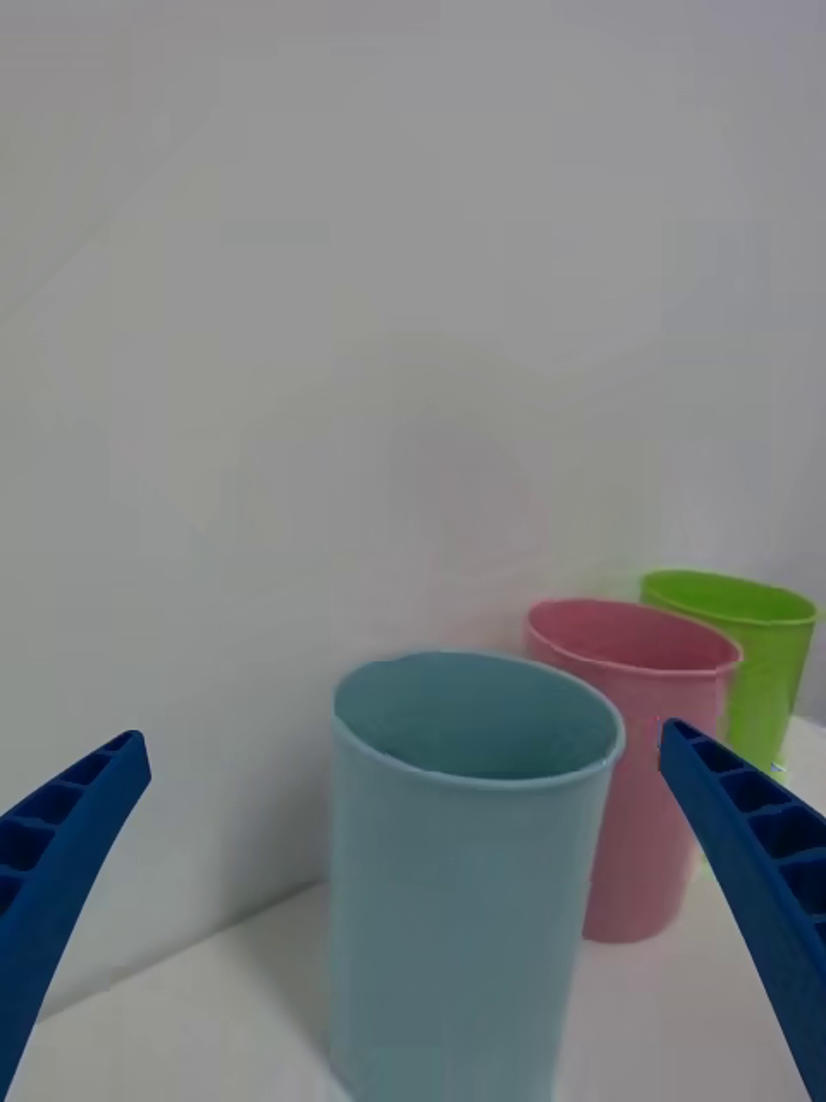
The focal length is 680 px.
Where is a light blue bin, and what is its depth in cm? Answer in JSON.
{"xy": [465, 897], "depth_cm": 32.4}
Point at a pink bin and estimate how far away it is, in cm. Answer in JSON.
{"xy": [654, 810], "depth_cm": 47.8}
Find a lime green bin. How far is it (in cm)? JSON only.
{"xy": [759, 655], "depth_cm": 58.1}
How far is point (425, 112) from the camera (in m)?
0.444
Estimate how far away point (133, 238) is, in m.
0.355
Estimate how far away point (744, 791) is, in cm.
12.4
